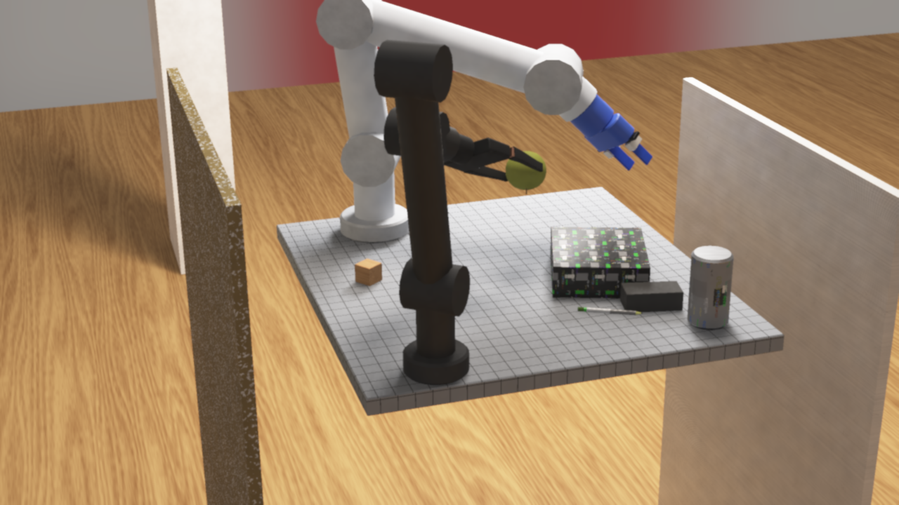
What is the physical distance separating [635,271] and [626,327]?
0.127 meters

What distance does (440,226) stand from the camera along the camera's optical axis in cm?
187.3

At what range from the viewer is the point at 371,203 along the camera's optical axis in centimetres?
248.1

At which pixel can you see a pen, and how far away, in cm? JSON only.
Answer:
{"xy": [608, 311], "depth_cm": 218.6}

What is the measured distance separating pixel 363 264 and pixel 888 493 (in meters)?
1.585

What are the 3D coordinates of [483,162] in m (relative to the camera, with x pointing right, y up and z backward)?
(0.056, 0.150, -2.204)

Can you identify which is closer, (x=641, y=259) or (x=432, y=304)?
(x=432, y=304)

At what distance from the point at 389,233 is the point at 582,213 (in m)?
0.400

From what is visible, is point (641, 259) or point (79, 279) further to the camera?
point (79, 279)

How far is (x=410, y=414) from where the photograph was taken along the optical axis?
3.554 meters

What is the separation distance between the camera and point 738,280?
2611 mm

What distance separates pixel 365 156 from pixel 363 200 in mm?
96

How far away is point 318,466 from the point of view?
331.7 centimetres

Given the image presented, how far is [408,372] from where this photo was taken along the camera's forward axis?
1977 mm

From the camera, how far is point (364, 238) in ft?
8.135

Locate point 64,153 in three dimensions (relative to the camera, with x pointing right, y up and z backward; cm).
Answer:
(-163.6, 41.9, -564.6)

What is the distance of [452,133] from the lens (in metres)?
2.127

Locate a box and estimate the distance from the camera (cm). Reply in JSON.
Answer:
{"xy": [652, 296], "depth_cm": 218.2}

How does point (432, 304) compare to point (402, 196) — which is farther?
point (402, 196)
